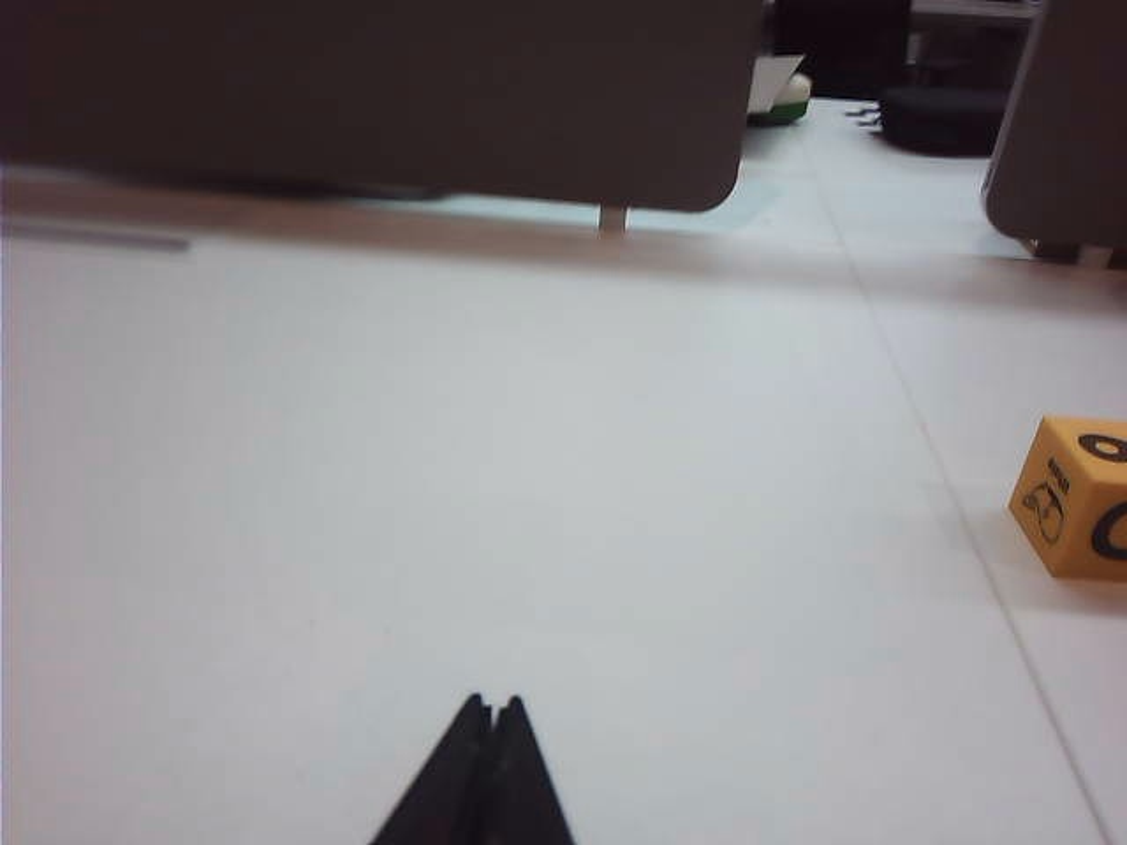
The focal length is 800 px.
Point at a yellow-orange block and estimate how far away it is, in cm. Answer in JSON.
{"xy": [1078, 495], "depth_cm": 33.1}
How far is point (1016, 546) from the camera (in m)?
0.363
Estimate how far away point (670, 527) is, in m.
0.363
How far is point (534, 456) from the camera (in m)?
0.406
